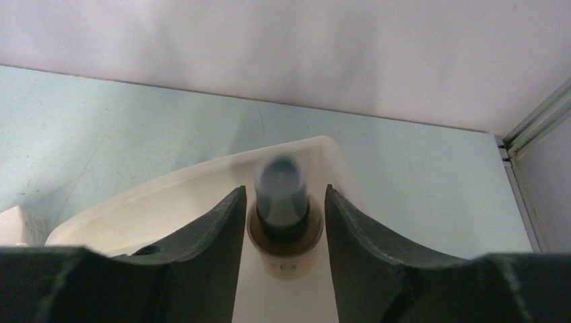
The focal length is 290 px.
Query: From the camera, how far is the beige black-capped bottle at [283, 202] in mm? Just the number.
Result: 107
Query: From the camera, how far is the spot at pixel [165, 225] in mm? Just the number.
Result: 177
Query: From the camera, how far is the spot at pixel [532, 171] in mm? Just the number.
Result: 508
Query: From the camera, how far is the spot at pixel [366, 194] in mm? Just the number.
Result: 445
Query: From the camera, how far is the spot at pixel [495, 155] in mm? Just the number.
Result: 504
Query: From the camera, how far is the spot at pixel [238, 209] in mm? Just the number.
Result: 129
Query: How far is the spot at pixel [533, 235] from the beige black-capped bottle at [283, 202] in mm? Just the number.
Result: 518
Query: how far apart the spot at pixel [401, 173] and the spot at pixel [532, 171]
In mm, please. Just the number.
Result: 250
